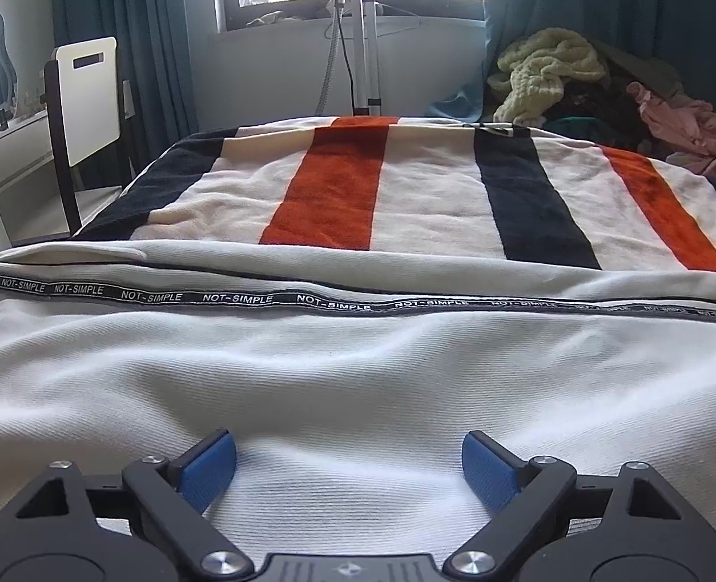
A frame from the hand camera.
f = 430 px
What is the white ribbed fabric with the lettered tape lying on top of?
It is lying on a bed with a striped cover.
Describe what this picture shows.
A gripper with blue pads is held over white ribbed fabric in a bedroom, with a striped bedcover, blue curtains and a heap of clothes beyond.
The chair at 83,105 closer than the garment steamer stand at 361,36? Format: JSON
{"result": true}
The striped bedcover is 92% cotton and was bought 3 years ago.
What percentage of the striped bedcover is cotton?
The striped bedcover is 92% cotton.
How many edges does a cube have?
A cube has 12 edges.
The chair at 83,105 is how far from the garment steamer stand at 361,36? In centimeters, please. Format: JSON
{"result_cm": 96.1}
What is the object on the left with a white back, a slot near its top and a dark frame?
It is a chair.
